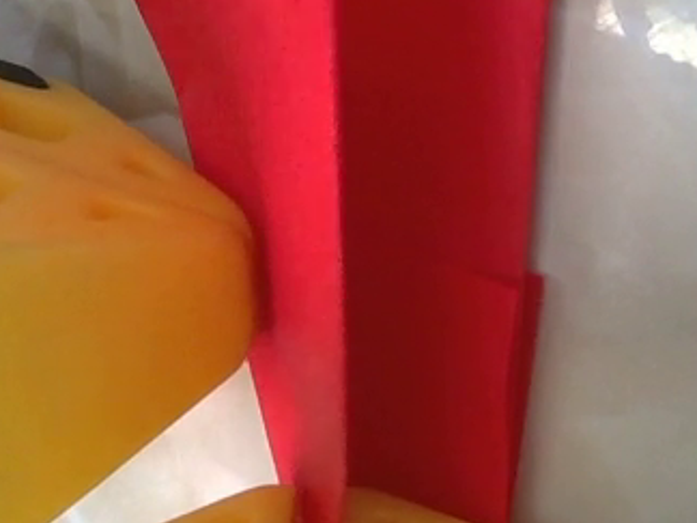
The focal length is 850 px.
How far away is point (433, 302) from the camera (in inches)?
3.18

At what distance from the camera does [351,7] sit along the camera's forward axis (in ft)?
0.255

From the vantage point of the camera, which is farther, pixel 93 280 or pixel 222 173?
pixel 222 173

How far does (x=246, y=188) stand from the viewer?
88 millimetres

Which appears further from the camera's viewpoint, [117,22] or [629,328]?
[117,22]

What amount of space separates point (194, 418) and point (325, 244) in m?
0.042

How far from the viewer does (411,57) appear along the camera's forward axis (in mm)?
76

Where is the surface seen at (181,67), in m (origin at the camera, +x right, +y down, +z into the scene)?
(-0.019, -0.022, 0.095)

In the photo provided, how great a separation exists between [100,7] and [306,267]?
0.171ft

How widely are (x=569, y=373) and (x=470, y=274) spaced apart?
1.2cm

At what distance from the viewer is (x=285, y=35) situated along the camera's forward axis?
0.077 metres

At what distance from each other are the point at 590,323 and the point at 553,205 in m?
0.011

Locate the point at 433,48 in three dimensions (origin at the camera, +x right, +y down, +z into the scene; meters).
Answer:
(0.008, -0.019, 0.075)

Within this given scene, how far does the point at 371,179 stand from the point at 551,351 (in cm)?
2.3

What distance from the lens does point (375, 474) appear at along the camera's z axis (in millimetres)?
88

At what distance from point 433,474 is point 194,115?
47 millimetres

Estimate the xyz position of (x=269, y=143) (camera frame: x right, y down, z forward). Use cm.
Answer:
(-0.8, -1.2, 8.2)

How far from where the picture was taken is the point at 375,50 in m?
0.078

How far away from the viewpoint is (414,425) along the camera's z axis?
8.5 centimetres

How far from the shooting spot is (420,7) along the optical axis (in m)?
0.075
